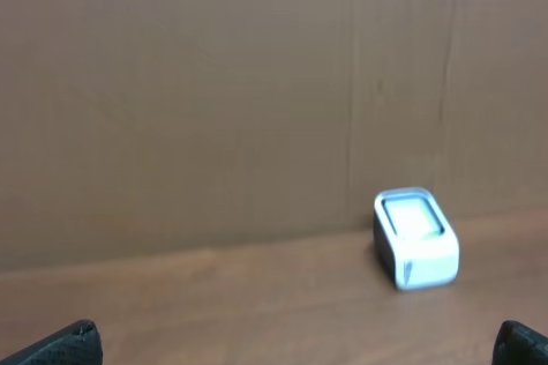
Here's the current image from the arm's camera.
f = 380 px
For alignment with the white barcode scanner, what lateral step should the arm take? Tell me briefly.

My estimate is 16.5 cm right.

How far must the end effector move forward until its tips are level with the white barcode scanner? Tell me briefly.

Approx. 35.3 cm.

